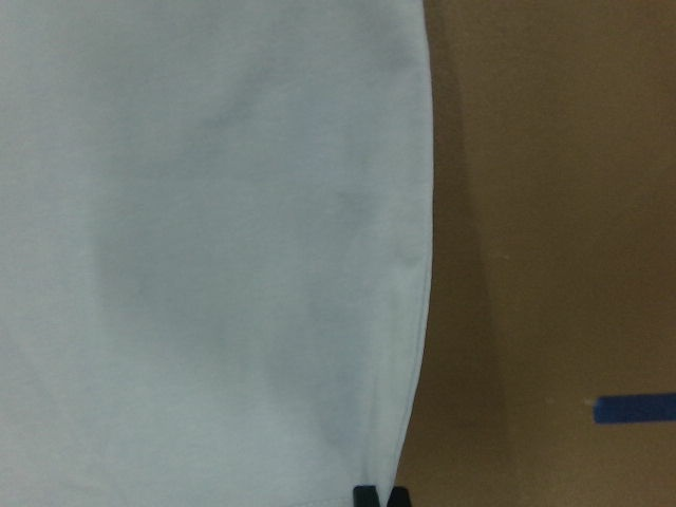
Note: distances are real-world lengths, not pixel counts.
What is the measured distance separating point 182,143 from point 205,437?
0.348ft

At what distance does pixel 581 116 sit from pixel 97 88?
0.167 m

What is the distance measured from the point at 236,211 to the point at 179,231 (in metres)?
0.022

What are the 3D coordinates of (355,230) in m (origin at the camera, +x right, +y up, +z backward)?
(0.006, 0.007, -0.169)

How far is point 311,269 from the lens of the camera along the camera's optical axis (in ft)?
0.561

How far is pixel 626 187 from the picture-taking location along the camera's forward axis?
165 millimetres

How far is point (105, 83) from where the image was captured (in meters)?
0.171

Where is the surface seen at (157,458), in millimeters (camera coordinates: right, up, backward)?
(-66, -76, -179)

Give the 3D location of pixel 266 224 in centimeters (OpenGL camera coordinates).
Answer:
(-2.5, 1.0, -17.1)

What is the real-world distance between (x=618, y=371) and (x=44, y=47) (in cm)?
23.1

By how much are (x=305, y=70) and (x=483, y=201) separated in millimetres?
76

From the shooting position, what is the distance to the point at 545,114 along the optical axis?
16.5 centimetres

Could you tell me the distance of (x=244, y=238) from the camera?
0.563 feet

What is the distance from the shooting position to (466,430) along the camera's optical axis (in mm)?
173

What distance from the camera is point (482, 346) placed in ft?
0.561

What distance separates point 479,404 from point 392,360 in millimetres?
34

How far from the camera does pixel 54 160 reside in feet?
0.570

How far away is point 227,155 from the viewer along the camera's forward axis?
0.559ft
